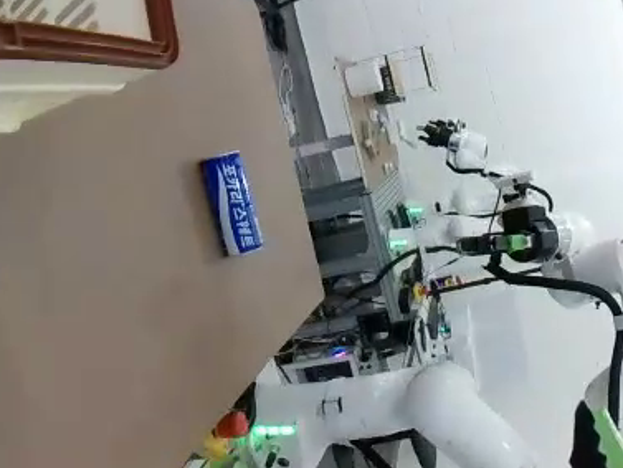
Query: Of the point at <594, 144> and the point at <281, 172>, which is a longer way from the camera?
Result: The point at <594, 144>.
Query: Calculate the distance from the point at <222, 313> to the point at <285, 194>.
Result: Approx. 36.1 centimeters.
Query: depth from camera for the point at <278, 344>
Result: Approx. 89.1 centimeters.
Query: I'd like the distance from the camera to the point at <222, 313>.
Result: Approx. 74.2 centimeters.
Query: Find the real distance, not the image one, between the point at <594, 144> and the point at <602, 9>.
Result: Approx. 101.5 centimeters.
